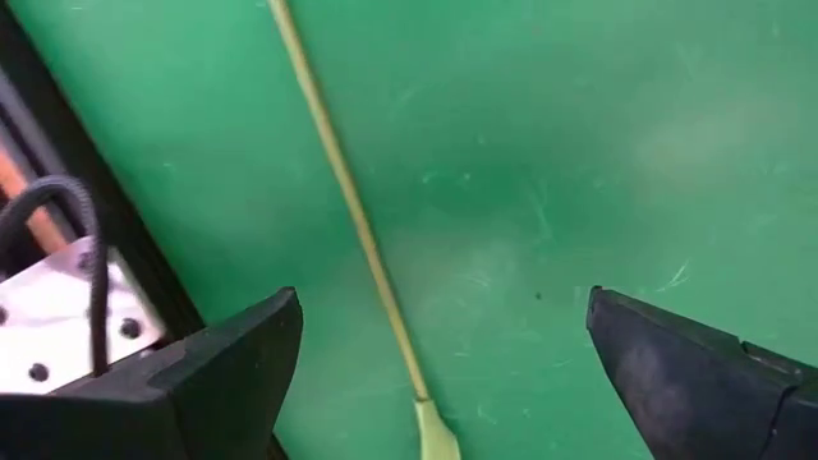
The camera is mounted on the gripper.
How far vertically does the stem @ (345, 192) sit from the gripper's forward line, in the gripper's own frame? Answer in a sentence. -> In the tool frame, the stem @ (345, 192)'s up/down displacement from the approach line is 0.015 m up.
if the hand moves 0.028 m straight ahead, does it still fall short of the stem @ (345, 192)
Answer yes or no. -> yes
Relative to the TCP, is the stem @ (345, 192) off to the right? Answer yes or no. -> no
